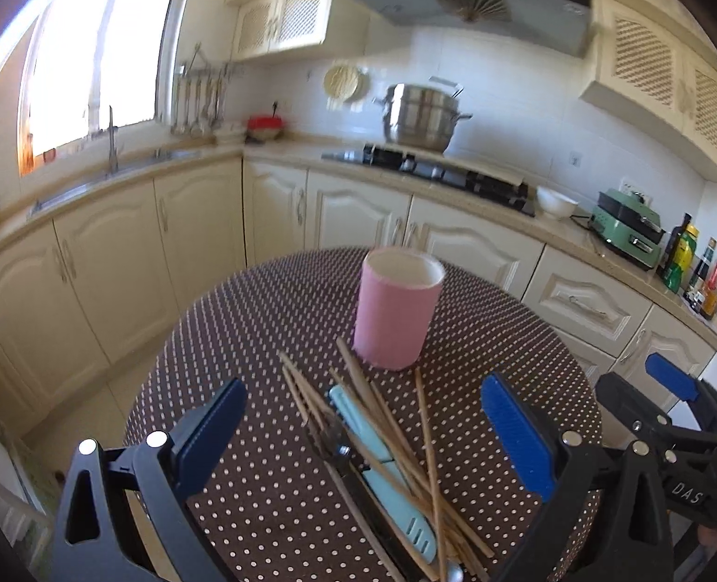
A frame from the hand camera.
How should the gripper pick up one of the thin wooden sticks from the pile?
Pinch it gently near the middle.

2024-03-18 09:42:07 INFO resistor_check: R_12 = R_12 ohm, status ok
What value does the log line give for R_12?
The log line gives the value as R_12 ohm.

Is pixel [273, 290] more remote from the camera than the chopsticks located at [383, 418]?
yes

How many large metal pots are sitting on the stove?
There is one large metal pot on the stove.

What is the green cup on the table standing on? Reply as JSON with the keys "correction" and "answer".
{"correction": "The cup is pink, not green.", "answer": "It is standing on a dark cloth with white dots."}

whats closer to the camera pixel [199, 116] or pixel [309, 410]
pixel [309, 410]

